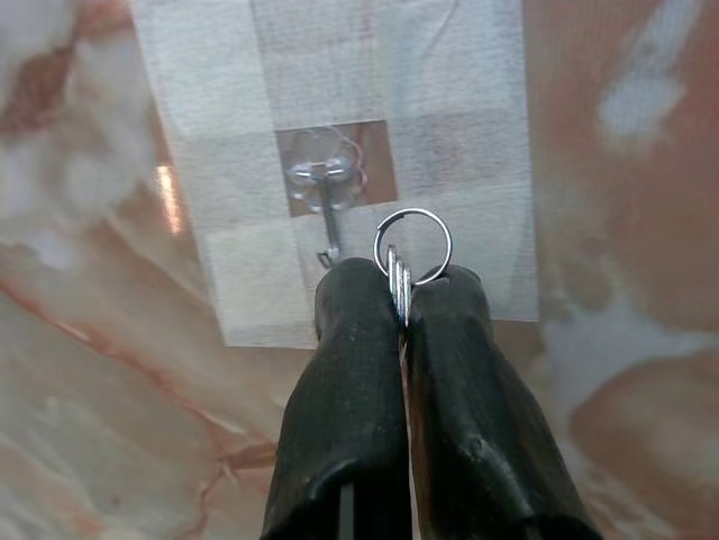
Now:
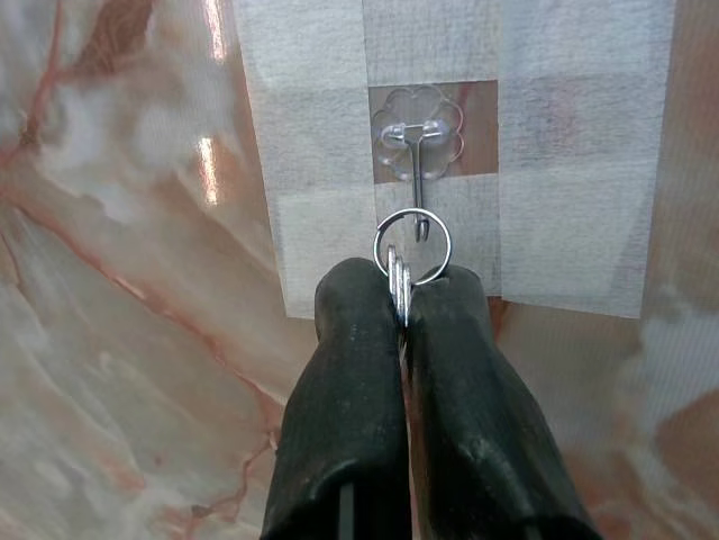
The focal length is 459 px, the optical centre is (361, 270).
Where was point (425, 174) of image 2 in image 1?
[334, 206]
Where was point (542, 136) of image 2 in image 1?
[432, 166]
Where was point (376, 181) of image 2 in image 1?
[293, 215]
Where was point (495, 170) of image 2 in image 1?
[396, 198]
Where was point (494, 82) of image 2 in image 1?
[384, 122]
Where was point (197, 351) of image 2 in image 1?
[143, 387]
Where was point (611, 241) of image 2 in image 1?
[504, 254]
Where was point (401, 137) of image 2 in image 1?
[308, 175]
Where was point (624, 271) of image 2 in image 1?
[519, 280]
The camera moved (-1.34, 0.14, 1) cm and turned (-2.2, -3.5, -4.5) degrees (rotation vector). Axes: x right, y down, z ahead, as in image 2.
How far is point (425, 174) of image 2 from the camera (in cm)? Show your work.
Match in image 1: (334, 206)
Lens distortion: small
Corrected for the turn = (334, 206) rotated by (2.2, 3.5, 4.5) degrees = (368, 187)
Parallax in x = 368 − 425 = -57 px
Pixels from centre = 368 − 361 = 7 px
Depth = (focal length × move right − pixels from centre × move ahead) ÷ parallax = (459 × (-1.34) − 7 × 1) ÷ (-57) = (-615.06 − 7) ÷ (-57) = -622.06 ÷ (-57) = 10.9 cm
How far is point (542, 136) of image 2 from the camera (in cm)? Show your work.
Match in image 1: (432, 166)
Lens distortion: small
Corrected for the turn = (432, 166) rotated by (2.2, 3.5, 4.5) degrees = (471, 153)
Parallax in x = 471 − 542 = -71 px
Pixels from centre = 471 − 361 = 110 px
Depth = (focal length × move right − pixels from centre × move ahead) ÷ parallax = (459 × (-1.34) − 110 × 1) ÷ (-71) = (-615.06 − 110) ÷ (-71) = -725.06 ÷ (-71) = 10.2 cm
